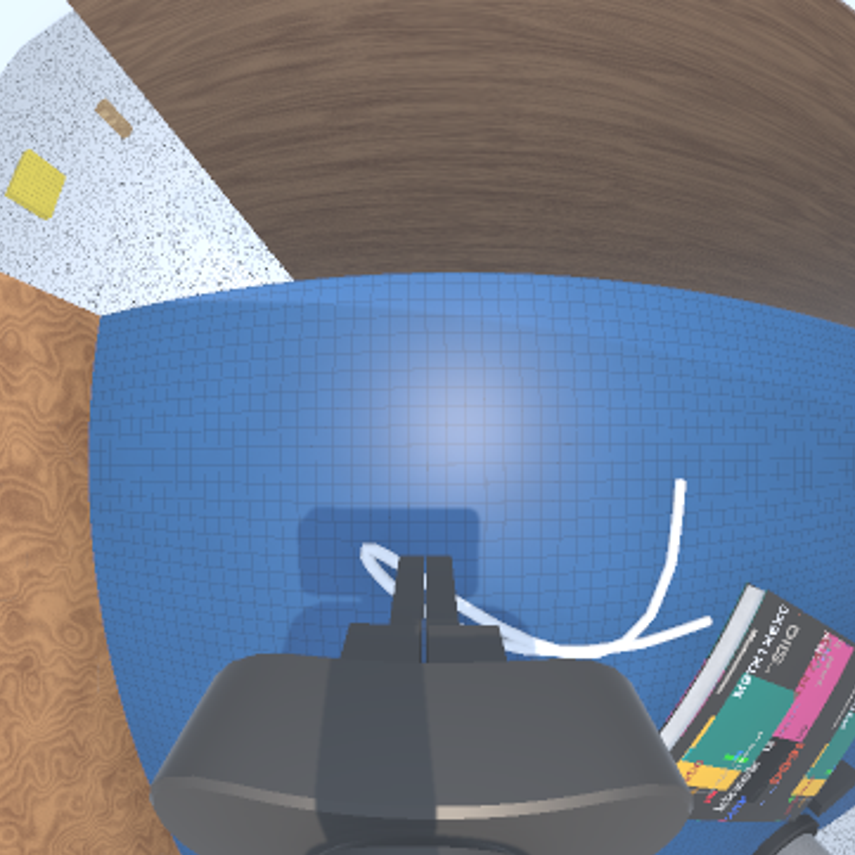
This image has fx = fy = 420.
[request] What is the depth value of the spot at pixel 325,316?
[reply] 21.1 cm
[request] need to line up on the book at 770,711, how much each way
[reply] right 22.8 cm, down 12.2 cm
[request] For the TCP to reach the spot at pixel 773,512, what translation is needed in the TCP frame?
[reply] right 21.7 cm, up 0.3 cm, forward 3.1 cm
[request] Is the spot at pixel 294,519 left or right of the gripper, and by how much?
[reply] left 6.8 cm
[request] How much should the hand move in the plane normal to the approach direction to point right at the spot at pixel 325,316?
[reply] left 5.3 cm, up 10.7 cm
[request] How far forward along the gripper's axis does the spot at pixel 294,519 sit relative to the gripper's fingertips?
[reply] 3.9 cm
